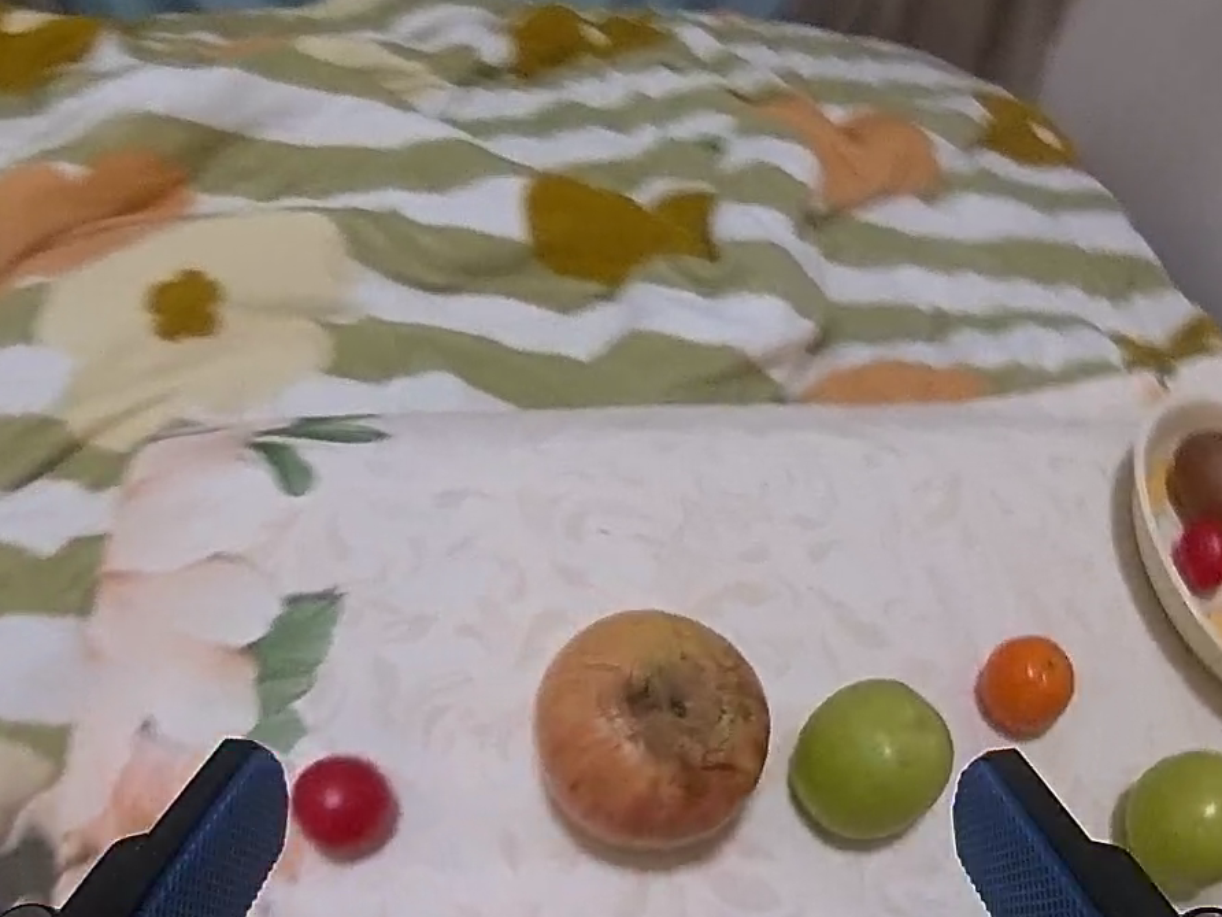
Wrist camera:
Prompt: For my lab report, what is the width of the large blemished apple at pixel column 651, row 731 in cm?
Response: 6.9

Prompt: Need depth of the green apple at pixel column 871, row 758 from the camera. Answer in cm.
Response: 24.7

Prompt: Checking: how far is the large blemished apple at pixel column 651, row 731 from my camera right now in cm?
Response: 22.6

